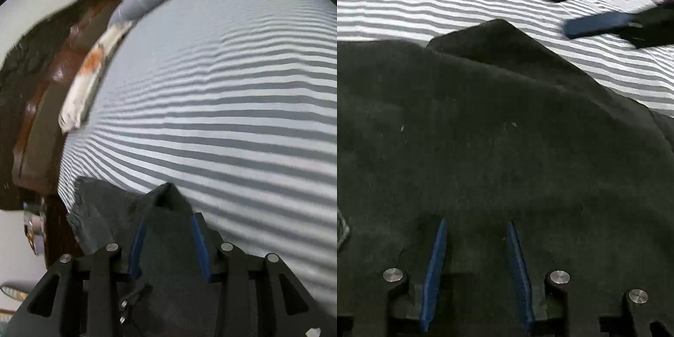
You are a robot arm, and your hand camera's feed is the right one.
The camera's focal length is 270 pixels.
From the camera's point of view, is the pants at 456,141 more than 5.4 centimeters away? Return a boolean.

true

